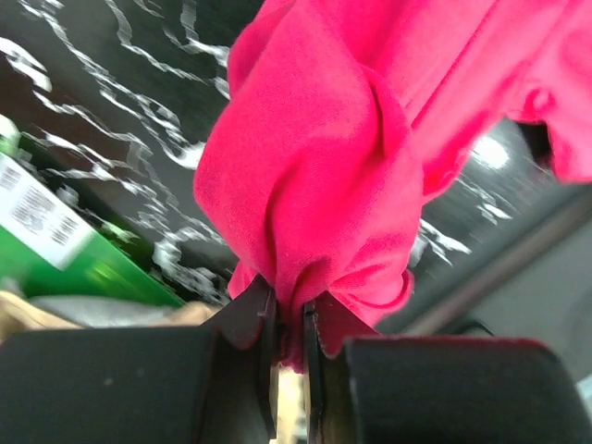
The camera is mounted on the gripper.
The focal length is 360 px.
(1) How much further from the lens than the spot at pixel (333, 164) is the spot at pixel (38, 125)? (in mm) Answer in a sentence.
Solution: With the spot at pixel (333, 164) set to zero depth, the spot at pixel (38, 125) sits at 130 mm.
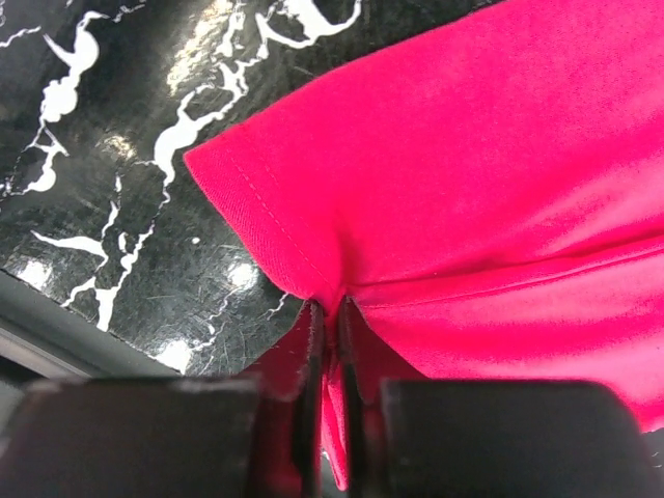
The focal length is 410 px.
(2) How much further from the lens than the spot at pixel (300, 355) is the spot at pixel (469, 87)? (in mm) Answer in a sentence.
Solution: With the spot at pixel (300, 355) set to zero depth, the spot at pixel (469, 87) sits at 27 mm.
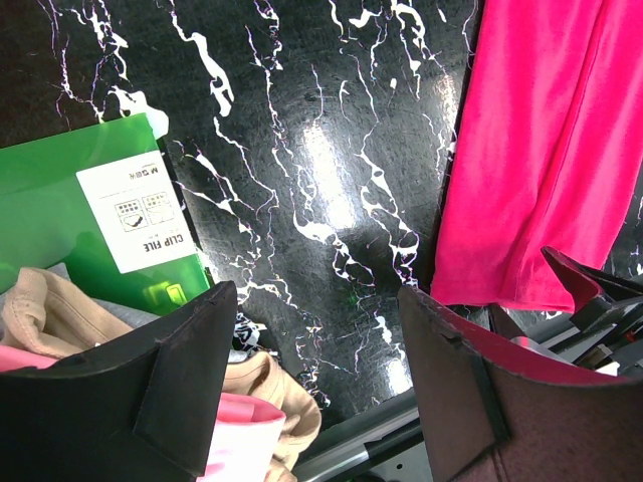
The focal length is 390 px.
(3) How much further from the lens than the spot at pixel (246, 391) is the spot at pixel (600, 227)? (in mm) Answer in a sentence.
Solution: With the spot at pixel (246, 391) set to zero depth, the spot at pixel (600, 227) sits at 80 mm.
